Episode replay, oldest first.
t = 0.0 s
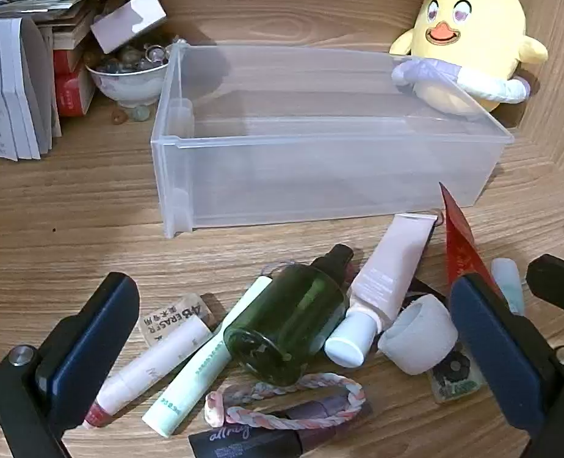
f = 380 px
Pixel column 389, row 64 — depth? 13.6 inches.
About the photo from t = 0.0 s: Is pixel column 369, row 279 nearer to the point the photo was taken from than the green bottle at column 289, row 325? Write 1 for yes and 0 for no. 0
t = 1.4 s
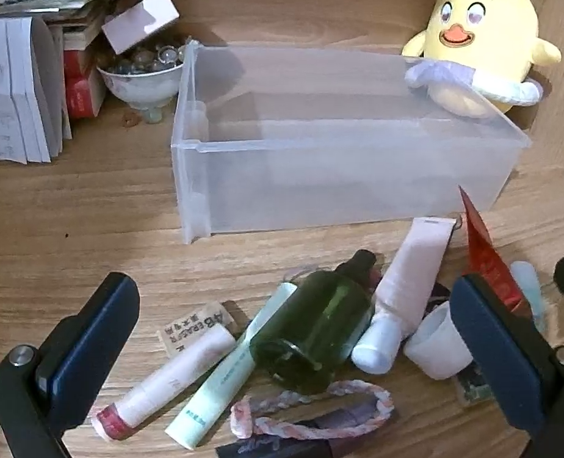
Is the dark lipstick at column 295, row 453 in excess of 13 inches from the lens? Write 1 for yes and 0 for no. 0
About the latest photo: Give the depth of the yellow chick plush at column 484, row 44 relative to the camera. It's roughly 12.6 inches from the lens.
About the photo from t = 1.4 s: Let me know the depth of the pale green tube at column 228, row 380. About 6.5 inches.
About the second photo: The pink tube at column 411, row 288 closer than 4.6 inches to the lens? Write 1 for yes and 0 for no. 0
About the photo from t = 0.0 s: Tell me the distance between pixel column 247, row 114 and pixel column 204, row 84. They're about 2.1 inches apart.
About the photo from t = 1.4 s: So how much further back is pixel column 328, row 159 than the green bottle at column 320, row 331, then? Around 2.1 inches, I think.
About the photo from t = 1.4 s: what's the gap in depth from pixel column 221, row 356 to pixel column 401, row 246 2.5 inches.
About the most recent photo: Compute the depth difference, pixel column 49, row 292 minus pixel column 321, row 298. Roughly 1.1 inches farther from the camera.
